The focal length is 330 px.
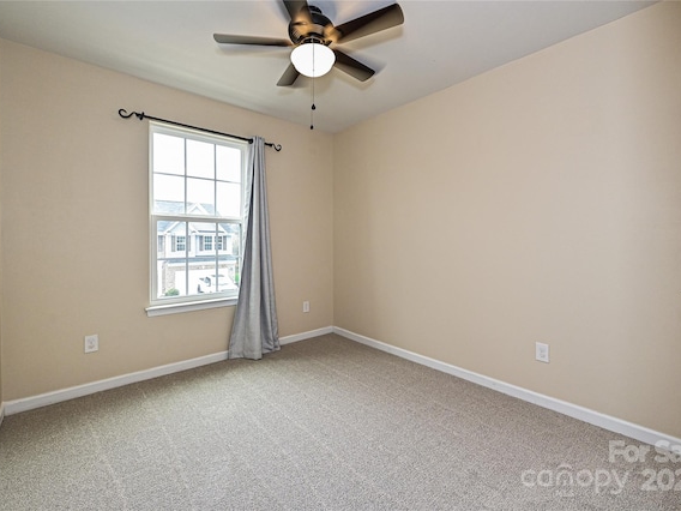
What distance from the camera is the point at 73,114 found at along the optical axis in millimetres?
2513

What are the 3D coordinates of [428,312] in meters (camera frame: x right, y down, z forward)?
(0.82, 0.53, 3.09)

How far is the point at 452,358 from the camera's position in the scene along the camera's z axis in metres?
2.89

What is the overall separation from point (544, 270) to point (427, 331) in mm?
1171

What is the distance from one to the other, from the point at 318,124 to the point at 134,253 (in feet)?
7.49

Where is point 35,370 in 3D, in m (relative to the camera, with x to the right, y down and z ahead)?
(-2.13, 0.80, 2.40)

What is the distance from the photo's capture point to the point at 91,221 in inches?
103

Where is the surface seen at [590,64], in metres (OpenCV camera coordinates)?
(1.58, -1.20, 2.06)

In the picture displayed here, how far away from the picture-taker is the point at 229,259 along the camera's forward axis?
135 inches

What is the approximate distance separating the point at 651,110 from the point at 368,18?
5.49 ft

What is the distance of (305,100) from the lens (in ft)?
10.4

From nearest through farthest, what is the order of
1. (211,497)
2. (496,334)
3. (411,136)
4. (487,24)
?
1. (211,497)
2. (487,24)
3. (496,334)
4. (411,136)

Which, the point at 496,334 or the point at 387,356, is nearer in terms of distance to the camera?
the point at 496,334

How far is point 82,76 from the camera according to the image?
2541 mm

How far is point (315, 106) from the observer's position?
10.8 feet

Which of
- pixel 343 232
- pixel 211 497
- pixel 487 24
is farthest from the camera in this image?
pixel 343 232

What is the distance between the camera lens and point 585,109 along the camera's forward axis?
2.09 metres

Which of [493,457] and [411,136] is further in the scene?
[411,136]

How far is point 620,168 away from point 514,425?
1704 millimetres

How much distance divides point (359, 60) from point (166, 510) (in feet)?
9.44

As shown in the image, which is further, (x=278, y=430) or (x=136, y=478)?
(x=278, y=430)

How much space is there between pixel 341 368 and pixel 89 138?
8.99ft

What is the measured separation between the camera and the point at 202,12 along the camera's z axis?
6.53ft
